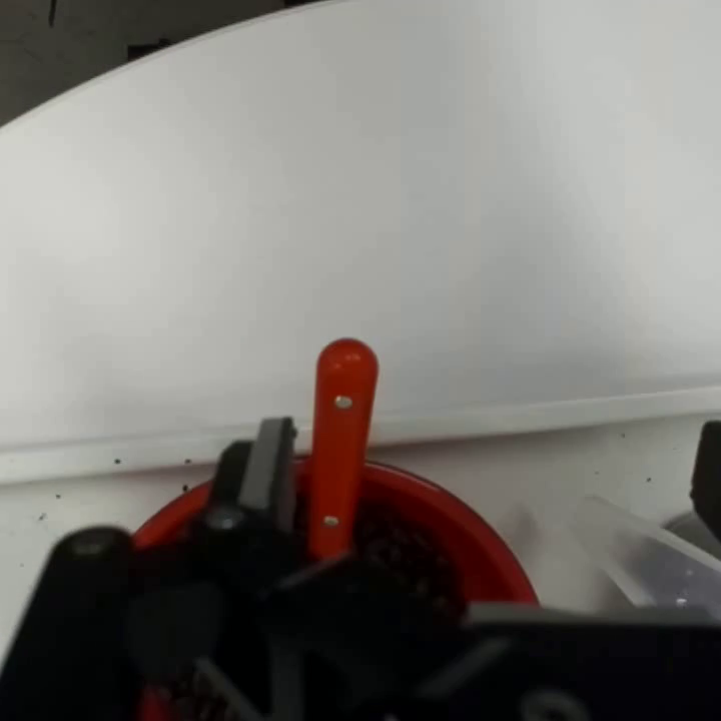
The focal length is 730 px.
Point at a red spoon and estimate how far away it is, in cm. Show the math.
Position in the image: (345, 362)
Opposite edges: (312, 447), (365, 450)
Size in pixels = sqrt((365 - 312)**2 + (450 - 447)**2) = 53 px
Real size ~ 1.5 cm
Distance from the camera = focal length * real size / size in pixels = 730 * 1.5 / 53 = 20.7 cm
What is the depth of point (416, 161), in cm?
28.8
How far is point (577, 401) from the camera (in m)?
0.280
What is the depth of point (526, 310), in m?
0.300
